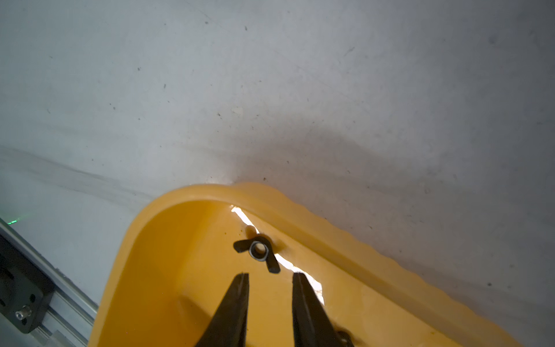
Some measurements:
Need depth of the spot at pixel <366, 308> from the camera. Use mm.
around 134 mm

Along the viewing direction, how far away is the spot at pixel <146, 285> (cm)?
around 11.9 cm

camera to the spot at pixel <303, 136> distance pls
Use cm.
around 12.6 cm

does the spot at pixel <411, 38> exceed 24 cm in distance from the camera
nope

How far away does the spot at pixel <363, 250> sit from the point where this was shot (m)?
around 0.127 m

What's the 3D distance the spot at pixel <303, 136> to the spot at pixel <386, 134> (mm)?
around 49 mm

